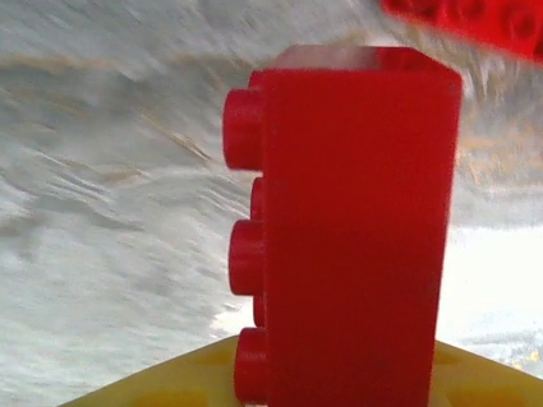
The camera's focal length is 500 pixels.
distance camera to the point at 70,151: 165 mm
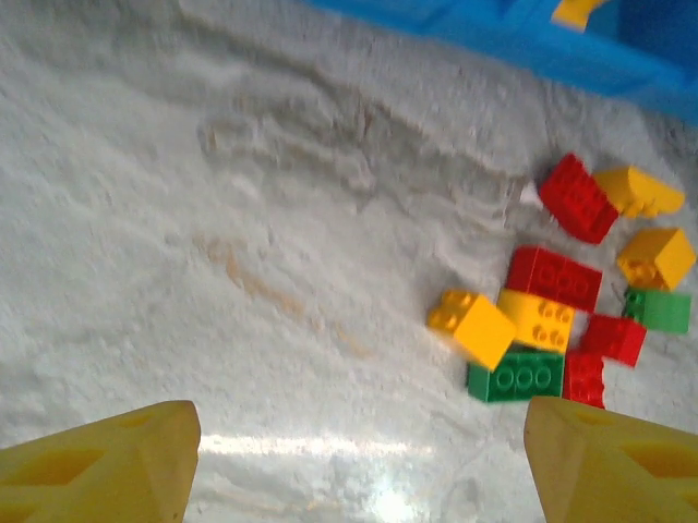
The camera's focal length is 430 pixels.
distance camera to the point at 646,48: 311 mm
